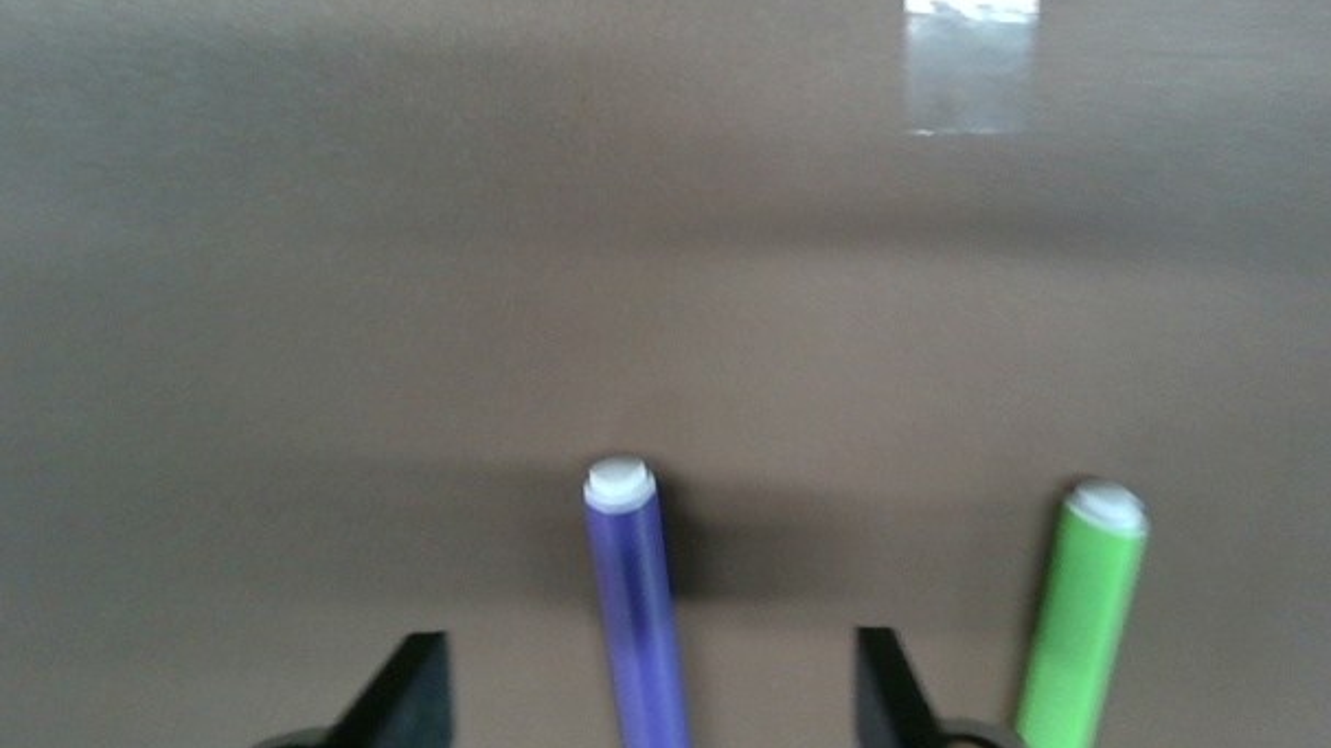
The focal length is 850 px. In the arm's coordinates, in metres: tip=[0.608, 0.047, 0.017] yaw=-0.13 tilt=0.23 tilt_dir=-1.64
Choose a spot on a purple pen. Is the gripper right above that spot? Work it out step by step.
Purple pen: pixel (645, 646)
Going straight down, the gripper lands at: (659, 598)
Error right in the picture ≈ -0.004 m
Error up in the picture ≈ -0.012 m
Picture right, in the arm's axes = (cos(yaw), sin(yaw)) = (cos(-0.13), sin(-0.13)) = (0.992, -0.130)
Picture up, in the arm's axes = (-sin(yaw), cos(yaw)) = (0.130, 0.992)
Move = error right * picture right + error up * picture up = -0.004 * (0.992, -0.130) + (-0.012) * (0.130, 0.992) = (-0.006, -0.011) m
Target = tip + move = (0.608, 0.047) + (-0.006, -0.011) = (0.602, 0.036) m
Length of the move = sqrt((-0.006)^2 + (-0.011)^2) = 0.013 m
Lined up (within 0.02 m)? 0.013 < 0.02, so yes
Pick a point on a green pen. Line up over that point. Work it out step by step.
Green pen: pixel (1082, 637)
Going straight down, the gripper lands at: (659, 598)
Error right in the picture ≈ 0.095 m
Error up in the picture ≈ -0.015 m
Picture right, in the arm's axes = (cos(yaw), sin(yaw)) = (cos(-0.13), sin(-0.13)) = (0.992, -0.130)
Picture up, in the arm's axes = (-sin(yaw), cos(yaw)) = (0.130, 0.992)
Move = error right * picture right + error up * picture up = 0.095 * (0.992, -0.130) + (-0.015) * (0.130, 0.992) = (0.092, -0.027) m
Target = tip + move = (0.608, 0.047) + (0.092, -0.027) = (0.700, 0.020) m
Length of the move = sqrt(0.092^2 + (-0.027)^2) = 0.096 m
Lined up before the move (within 0.02 m)? 0.096 >= 0.02, so no
